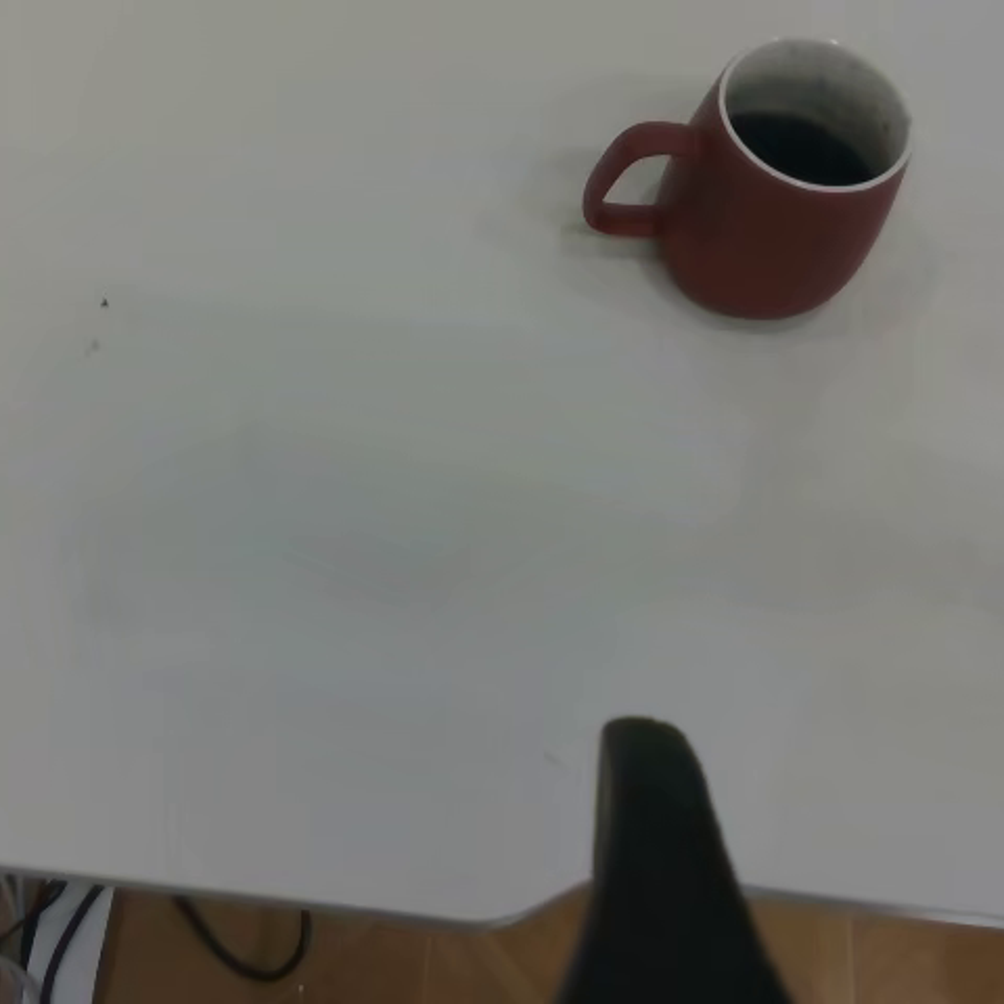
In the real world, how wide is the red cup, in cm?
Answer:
8.8 cm
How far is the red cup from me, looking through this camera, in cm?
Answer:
51.8 cm
